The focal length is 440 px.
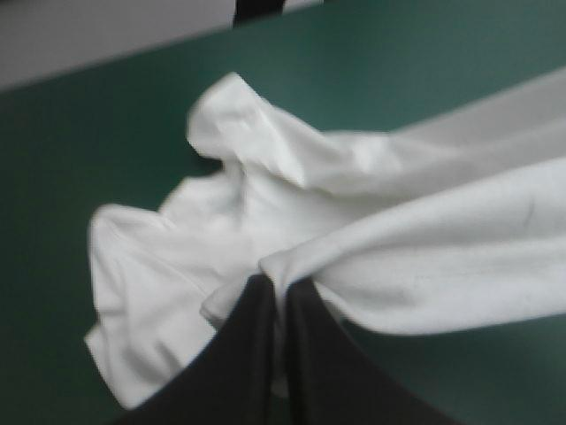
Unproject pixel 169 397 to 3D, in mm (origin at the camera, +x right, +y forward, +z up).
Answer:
(-16, 65, -31)

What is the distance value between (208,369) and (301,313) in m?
0.026

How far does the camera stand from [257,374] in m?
0.074

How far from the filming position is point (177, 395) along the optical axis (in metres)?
0.066

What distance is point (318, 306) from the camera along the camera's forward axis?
0.097 metres

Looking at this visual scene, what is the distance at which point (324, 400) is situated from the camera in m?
0.064

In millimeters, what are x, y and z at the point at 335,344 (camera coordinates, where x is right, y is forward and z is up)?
(10, 82, -29)

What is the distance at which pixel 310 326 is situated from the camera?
0.290 feet

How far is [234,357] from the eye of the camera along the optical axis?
0.253ft

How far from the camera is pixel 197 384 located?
69mm

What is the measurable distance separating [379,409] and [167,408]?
30 mm

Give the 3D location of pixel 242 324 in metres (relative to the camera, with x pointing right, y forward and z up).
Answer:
(-0.007, 0.089, -0.027)

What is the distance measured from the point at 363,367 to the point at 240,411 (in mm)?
24

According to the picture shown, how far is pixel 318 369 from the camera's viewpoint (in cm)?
7.3

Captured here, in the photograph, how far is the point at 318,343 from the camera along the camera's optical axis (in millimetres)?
82
